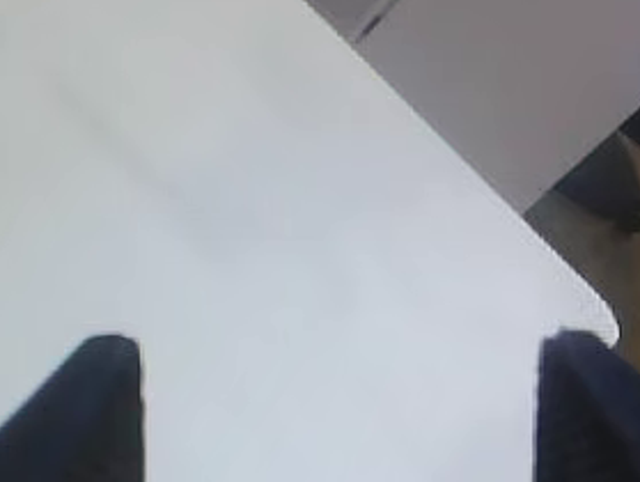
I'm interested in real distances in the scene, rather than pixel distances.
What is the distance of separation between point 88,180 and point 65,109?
0.052 m

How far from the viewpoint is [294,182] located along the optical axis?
2.360 feet

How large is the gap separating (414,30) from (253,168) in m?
1.215

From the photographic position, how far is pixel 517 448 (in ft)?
2.260

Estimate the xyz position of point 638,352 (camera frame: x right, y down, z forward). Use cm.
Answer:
(69.1, 23.8, 249.5)

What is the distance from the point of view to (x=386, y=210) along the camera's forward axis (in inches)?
30.04

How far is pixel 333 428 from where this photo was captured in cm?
60.8

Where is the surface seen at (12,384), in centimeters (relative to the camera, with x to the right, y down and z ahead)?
(-13.4, 6.2, 50.6)

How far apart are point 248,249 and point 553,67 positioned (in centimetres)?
127.4

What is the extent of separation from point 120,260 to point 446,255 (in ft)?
0.864

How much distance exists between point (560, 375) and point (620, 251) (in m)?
2.725

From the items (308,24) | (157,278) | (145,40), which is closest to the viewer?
(157,278)

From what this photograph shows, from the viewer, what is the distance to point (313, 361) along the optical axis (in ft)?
2.061

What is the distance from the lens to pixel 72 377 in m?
0.108

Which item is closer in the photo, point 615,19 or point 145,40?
point 145,40

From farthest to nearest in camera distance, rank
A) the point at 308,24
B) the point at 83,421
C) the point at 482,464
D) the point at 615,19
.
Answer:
the point at 615,19, the point at 308,24, the point at 482,464, the point at 83,421

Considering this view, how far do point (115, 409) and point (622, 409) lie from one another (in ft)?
0.149

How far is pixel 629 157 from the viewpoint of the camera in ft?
9.677

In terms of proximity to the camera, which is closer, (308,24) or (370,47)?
(308,24)

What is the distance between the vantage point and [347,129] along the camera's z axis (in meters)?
0.797

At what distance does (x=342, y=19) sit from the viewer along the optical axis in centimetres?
193.3

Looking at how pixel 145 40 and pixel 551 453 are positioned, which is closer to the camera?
pixel 551 453

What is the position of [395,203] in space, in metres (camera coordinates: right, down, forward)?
(0.052, -0.026, 0.775)
